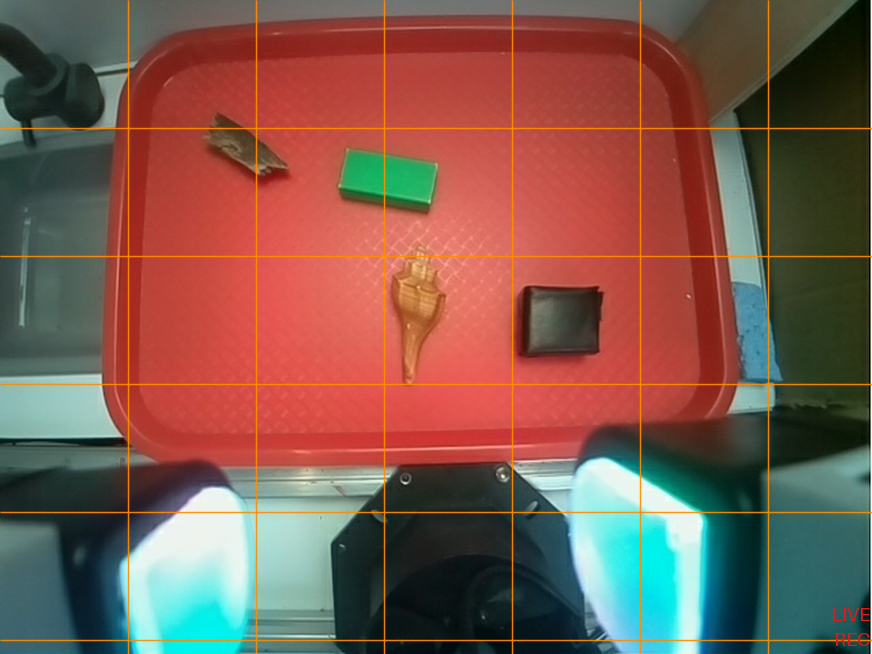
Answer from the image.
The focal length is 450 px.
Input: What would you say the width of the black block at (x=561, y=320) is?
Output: Approx. 47 millimetres.
